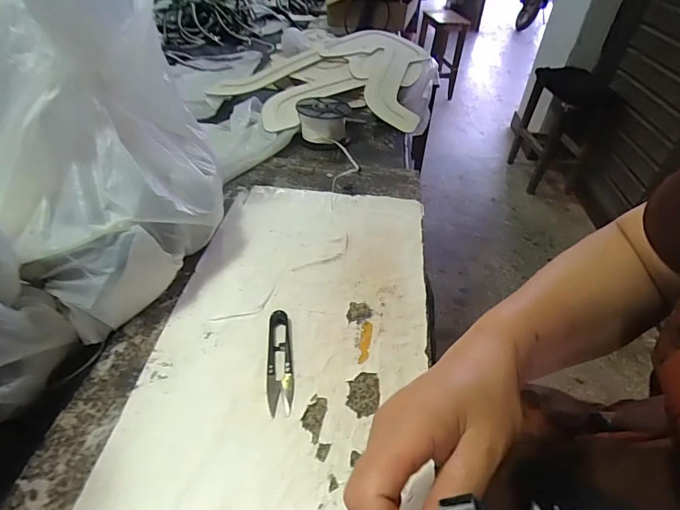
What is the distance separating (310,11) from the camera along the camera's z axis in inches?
60.66

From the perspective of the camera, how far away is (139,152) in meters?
0.390

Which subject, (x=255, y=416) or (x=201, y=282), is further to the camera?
(x=201, y=282)

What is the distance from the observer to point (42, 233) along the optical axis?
13.73 inches

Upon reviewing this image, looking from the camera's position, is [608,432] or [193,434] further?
[608,432]

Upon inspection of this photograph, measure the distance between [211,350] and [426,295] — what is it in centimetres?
22.7

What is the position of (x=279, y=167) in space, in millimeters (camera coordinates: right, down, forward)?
(-95, -137, 643)

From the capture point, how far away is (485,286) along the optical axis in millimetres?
1534

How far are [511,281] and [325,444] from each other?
140.0 cm

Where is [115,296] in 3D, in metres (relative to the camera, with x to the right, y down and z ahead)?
(-0.200, 0.037, 0.366)

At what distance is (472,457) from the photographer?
195mm

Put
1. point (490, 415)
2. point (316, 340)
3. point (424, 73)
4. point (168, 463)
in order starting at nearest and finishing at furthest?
point (490, 415) → point (168, 463) → point (316, 340) → point (424, 73)

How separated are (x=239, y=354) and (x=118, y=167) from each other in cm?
20.0

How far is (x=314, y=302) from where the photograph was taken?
0.429 m

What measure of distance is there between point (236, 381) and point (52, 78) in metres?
0.291

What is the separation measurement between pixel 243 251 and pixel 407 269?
0.194 metres

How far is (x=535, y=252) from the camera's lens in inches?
66.50

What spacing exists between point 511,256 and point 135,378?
158.2 centimetres

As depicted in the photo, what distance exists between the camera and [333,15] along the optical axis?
137.4cm

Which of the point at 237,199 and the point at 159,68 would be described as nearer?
the point at 159,68

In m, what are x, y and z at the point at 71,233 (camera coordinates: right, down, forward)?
(-0.225, -0.018, 0.345)

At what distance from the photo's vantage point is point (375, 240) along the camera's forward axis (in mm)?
513

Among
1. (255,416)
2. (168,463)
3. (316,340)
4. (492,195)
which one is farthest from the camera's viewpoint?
(492,195)
